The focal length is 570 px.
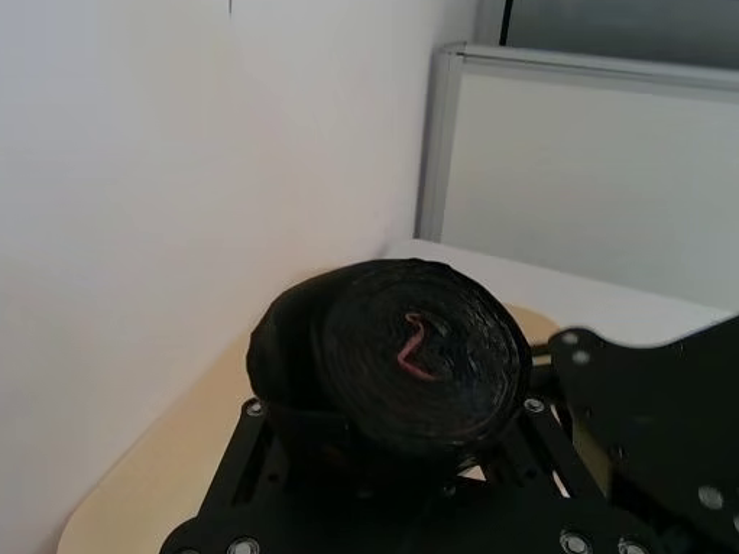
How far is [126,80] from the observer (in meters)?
0.275

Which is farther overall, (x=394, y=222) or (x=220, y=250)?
(x=394, y=222)

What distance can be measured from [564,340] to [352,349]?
0.094 meters

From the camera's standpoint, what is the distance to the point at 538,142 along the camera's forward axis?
749 millimetres

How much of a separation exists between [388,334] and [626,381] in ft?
0.284

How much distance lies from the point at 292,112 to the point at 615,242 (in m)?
0.522

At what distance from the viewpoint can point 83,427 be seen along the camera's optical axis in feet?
0.996

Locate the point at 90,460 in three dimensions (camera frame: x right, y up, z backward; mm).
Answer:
(-157, -104, -315)

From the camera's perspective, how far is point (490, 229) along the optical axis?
0.823 meters

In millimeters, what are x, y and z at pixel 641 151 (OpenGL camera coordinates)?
(340, 157, -714)

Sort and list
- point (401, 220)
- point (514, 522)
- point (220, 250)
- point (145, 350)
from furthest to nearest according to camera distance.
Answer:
point (401, 220) → point (220, 250) → point (145, 350) → point (514, 522)

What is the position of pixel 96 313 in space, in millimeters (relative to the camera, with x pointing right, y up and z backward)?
(-141, -19, -292)

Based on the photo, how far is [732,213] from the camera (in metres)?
0.710

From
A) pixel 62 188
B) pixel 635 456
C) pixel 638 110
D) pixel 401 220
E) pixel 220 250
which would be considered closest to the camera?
pixel 635 456

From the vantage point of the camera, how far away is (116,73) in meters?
0.268

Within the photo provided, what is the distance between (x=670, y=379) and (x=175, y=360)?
11.74 inches

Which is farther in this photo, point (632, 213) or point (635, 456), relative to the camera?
point (632, 213)

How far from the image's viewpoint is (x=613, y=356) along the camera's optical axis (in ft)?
0.577

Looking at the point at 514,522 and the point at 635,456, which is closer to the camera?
the point at 514,522

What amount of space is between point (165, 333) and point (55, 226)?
114 mm

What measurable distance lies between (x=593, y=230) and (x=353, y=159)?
0.382m

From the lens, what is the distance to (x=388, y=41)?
59.3 centimetres

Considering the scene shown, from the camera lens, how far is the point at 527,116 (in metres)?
0.739
